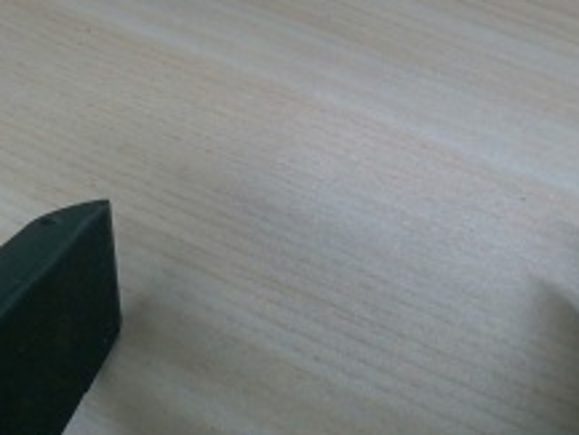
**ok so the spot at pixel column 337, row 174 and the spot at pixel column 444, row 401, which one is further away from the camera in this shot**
The spot at pixel column 337, row 174 is further.

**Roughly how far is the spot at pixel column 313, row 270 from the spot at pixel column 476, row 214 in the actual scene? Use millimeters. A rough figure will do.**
Roughly 36 mm in a straight line.

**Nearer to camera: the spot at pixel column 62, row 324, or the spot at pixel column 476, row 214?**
Closer: the spot at pixel column 62, row 324

